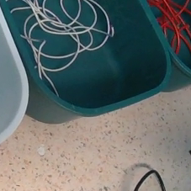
For the point at column 176, row 117 versus the point at column 70, row 151, the deeper object is the point at column 176, row 117.
The estimated depth of the point at column 189, row 41 from the camera is 0.487 meters.
The depth of the point at column 79, row 183 is 0.300 meters.
The point at column 59, row 1 lies at a distance from the point at column 176, row 117 of about 0.196 meters.
The camera is separated from the point at column 56, row 68 by 0.329 meters.
The distance separating the point at column 70, row 151 and the point at column 40, row 15 is roughly 0.146 meters.
